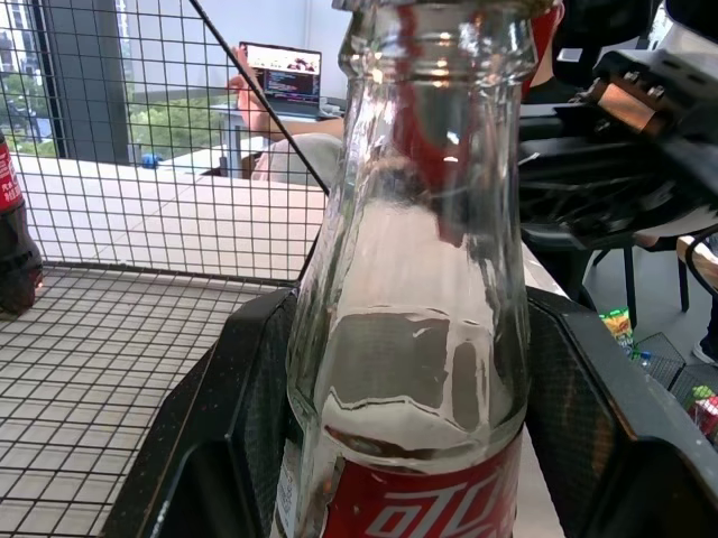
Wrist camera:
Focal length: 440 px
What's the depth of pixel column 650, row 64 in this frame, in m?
It's roughly 0.134 metres from the lens.

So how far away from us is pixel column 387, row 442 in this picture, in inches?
About 2.7 inches.

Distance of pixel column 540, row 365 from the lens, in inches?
Depth: 3.0 inches.

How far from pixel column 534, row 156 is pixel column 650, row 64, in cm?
Around 5.6 centimetres, point to point.

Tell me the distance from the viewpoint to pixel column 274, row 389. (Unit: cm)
Roughly 7.3 centimetres.

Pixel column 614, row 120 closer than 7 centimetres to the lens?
no

